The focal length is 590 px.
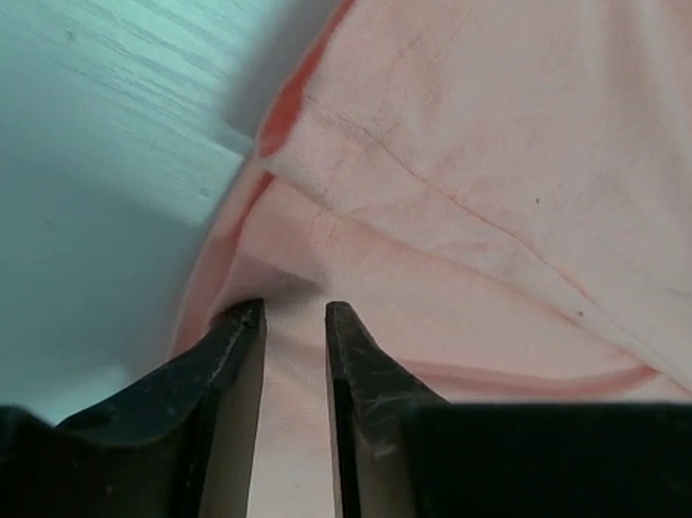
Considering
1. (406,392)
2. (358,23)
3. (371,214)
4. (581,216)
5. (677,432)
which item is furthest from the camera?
(581,216)

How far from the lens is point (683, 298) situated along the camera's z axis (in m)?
0.259

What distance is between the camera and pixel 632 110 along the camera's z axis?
189mm

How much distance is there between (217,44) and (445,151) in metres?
0.066

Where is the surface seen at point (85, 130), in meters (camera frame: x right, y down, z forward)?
(-0.051, -0.025, 0.112)

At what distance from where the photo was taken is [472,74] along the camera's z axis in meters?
0.151

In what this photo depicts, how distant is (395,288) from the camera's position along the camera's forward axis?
0.560 feet

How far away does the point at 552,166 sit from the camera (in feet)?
0.600

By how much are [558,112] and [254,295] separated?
0.103m

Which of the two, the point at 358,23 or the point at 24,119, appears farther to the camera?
the point at 358,23

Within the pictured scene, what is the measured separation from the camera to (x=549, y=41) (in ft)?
0.525

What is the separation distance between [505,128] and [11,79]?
0.123 meters

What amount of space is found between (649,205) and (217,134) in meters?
0.163

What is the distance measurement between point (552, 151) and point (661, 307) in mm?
114

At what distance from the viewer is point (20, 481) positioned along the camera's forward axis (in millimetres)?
41

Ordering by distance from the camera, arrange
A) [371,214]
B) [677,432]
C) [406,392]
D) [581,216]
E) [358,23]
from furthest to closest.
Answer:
[581,216], [371,214], [358,23], [406,392], [677,432]

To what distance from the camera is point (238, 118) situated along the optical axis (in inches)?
5.01

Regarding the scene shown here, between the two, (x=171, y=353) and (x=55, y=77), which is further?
(x=171, y=353)

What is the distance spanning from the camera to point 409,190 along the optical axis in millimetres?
155

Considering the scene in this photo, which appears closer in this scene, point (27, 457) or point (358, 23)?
point (27, 457)

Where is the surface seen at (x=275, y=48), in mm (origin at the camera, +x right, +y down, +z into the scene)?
(-15, -45, 125)

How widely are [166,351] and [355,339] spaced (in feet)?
0.184

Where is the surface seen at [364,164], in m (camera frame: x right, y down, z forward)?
(0.004, -0.023, 0.144)
